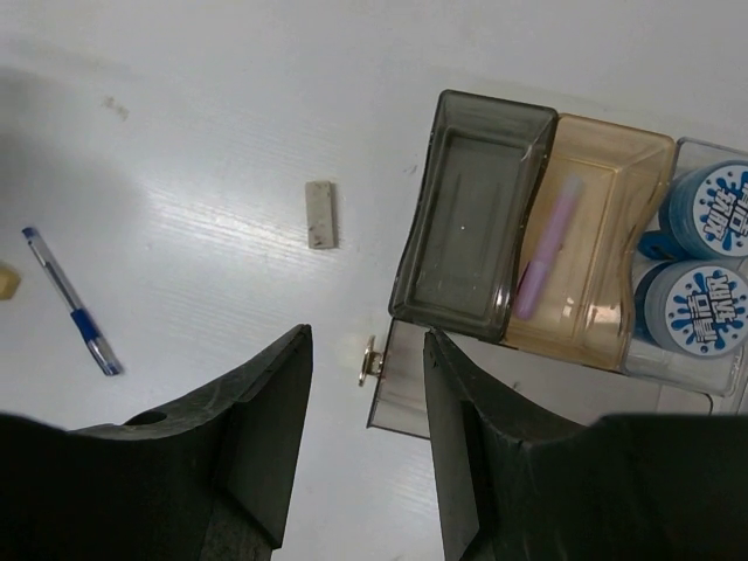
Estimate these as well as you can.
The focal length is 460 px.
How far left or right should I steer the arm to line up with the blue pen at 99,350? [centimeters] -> 23.8cm to the left or so.
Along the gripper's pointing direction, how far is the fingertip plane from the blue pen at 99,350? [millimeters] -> 120mm in the pointing direction.
